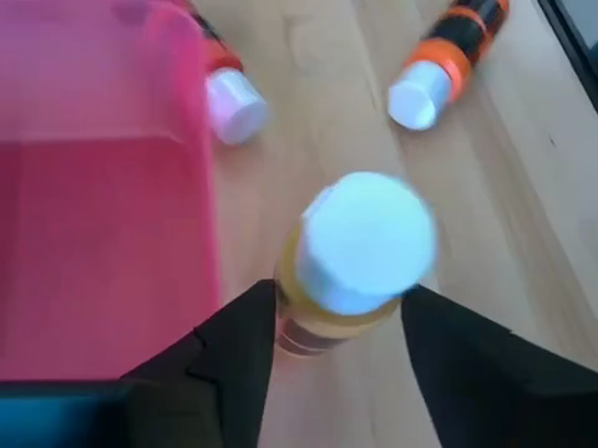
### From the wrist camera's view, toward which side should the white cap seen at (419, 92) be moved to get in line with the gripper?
left

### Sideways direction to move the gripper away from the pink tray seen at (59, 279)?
right

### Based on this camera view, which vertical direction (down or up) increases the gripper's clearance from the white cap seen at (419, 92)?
down

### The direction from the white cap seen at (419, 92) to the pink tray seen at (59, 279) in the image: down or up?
down

